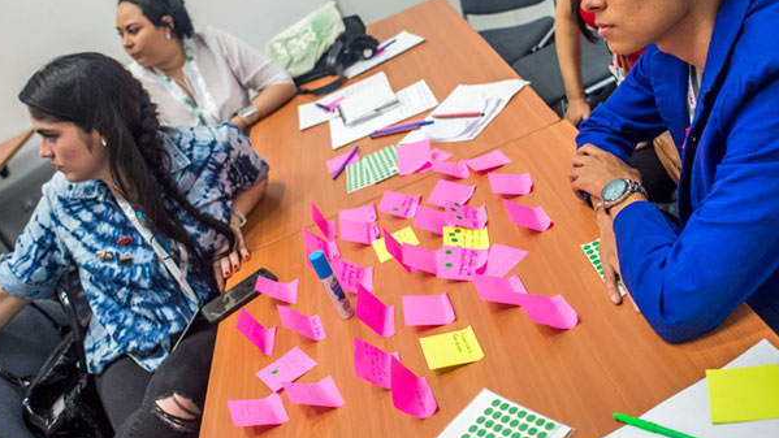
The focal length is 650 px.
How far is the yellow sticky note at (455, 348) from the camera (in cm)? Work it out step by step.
Edges: (423, 355), (479, 342)
Real span ≈ 10.3 cm
Span in the image = √((479 - 423)² + (355 - 342)²) = 57 px
Distance = focal length × real span / span in the image = 650 × 10.3 / 57 = 117.5 cm
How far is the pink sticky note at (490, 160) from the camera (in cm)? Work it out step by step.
Edges: (469, 168), (506, 155)
Real span ≈ 10.2 cm
Span in the image = √((506 - 469)² + (168 - 155)²) = 39 px
Distance = focal length × real span / span in the image = 650 × 10.2 / 39 = 170.0 cm
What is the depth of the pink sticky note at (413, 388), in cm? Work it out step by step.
Edges: (390, 375), (437, 409)
Real span ≈ 9.7 cm
Span in the image = √((437 - 390)² + (409 - 375)²) = 58 px
Distance = focal length × real span / span in the image = 650 × 9.7 / 58 = 108.7 cm
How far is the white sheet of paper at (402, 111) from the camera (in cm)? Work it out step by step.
Edges: (330, 137), (434, 93)
Real span ≈ 39.4 cm
Span in the image = √((434 - 330)² + (137 - 93)²) = 113 px
Distance = focal length × real span / span in the image = 650 × 39.4 / 113 = 226.6 cm
